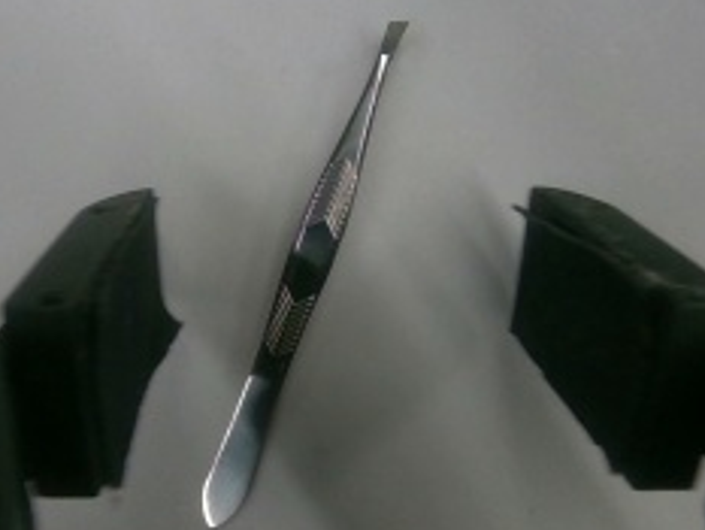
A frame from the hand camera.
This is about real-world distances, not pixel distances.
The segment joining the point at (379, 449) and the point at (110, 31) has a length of 0.085 meters.
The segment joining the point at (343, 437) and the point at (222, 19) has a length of 0.074 meters.
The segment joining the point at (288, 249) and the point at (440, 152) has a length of 0.030 meters.
